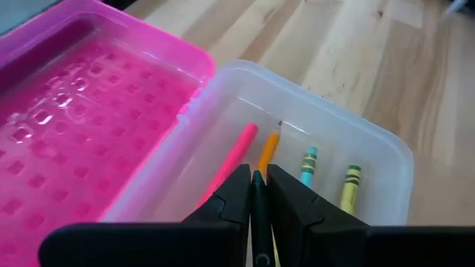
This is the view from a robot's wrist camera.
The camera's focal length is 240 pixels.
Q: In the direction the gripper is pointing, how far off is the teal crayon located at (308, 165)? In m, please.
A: Looks like 0.050 m.
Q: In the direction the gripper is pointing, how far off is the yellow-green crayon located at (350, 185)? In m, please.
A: Looks like 0.046 m.
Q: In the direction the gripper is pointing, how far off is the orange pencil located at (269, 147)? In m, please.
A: Looks like 0.058 m.
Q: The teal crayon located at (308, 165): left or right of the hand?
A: I'd say right.
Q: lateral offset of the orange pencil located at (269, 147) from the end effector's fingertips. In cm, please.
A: About 1.0 cm to the right.
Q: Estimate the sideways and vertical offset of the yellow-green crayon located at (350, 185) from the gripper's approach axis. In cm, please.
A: Move the gripper 6.6 cm to the right and 3.2 cm down.
